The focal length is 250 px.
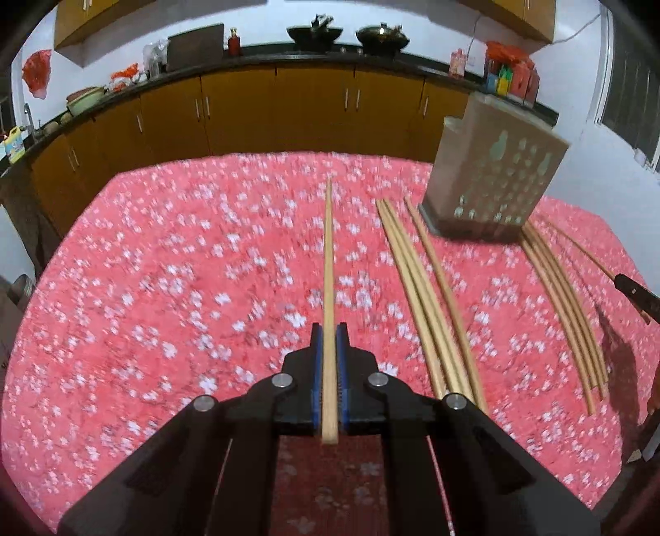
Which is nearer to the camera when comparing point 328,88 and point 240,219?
point 240,219

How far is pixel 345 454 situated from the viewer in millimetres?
112

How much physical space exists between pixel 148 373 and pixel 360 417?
0.149m

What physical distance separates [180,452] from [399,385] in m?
0.066

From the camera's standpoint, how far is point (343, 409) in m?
0.064

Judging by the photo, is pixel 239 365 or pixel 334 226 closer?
pixel 239 365

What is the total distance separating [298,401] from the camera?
0.218 feet

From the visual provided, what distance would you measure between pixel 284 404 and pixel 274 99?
52.23 inches

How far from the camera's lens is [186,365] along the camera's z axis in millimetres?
136

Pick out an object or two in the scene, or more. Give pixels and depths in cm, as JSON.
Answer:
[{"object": "beige perforated utensil holder", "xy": [492, 173], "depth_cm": 17.9}, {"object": "wooden chopstick", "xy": [328, 264], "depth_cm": 15.7}]

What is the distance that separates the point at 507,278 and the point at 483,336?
0.083 m

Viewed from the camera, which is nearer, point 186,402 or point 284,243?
point 186,402

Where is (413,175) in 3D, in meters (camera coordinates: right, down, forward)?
(0.115, -0.128, 0.318)

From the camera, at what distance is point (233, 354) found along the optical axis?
0.146 m

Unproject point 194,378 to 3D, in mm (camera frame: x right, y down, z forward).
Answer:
(-84, 69, 132)

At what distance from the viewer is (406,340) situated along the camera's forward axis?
0.162 m

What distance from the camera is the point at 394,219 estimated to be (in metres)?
0.247

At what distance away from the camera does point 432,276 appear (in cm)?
20.3
